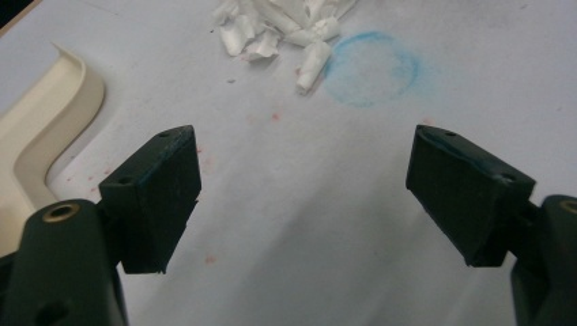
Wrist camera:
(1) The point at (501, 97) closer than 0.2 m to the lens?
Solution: yep
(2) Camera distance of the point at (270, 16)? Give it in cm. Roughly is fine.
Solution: 18 cm
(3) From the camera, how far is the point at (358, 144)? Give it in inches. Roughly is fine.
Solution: 5 in
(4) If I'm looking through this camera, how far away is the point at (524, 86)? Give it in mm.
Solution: 119 mm
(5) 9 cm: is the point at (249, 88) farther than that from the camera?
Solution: yep
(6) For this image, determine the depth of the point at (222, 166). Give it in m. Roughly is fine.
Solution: 0.15 m
